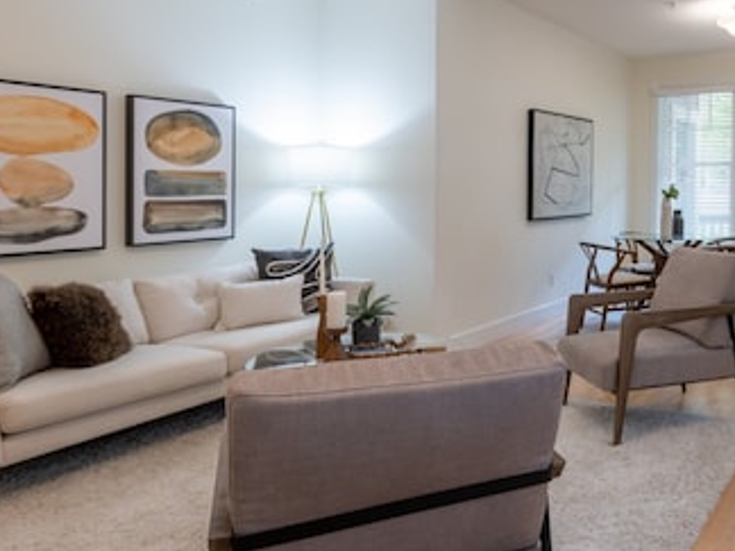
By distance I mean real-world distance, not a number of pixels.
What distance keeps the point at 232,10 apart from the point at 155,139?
1146mm

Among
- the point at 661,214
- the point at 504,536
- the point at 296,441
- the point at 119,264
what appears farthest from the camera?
the point at 661,214

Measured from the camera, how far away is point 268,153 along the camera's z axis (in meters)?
5.37

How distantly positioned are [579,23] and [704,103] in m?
2.39

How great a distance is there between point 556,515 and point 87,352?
2.20m

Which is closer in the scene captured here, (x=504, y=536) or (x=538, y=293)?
(x=504, y=536)

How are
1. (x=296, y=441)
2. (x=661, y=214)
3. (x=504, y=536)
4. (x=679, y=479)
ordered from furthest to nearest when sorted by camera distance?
(x=661, y=214)
(x=679, y=479)
(x=504, y=536)
(x=296, y=441)

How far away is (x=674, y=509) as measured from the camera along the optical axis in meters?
2.84

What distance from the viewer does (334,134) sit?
5.72m

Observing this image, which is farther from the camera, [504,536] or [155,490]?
[155,490]

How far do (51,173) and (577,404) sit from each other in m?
3.14

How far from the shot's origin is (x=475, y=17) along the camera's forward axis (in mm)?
5519

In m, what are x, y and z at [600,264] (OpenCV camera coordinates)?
(2.53, -0.13, 7.81)

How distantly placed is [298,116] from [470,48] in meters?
1.42

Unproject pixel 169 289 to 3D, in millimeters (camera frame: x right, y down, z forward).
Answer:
(-1109, 60, 4360)

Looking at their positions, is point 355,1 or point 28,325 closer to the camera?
point 28,325

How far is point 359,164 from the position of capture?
18.3 feet

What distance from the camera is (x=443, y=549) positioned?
1.64 m

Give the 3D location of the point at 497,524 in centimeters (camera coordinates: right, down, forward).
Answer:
(29, 55, 167)

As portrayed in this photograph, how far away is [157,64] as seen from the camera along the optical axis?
180 inches

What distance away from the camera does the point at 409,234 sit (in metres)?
5.37

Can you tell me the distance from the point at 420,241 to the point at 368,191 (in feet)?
1.96

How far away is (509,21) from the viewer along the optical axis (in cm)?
595
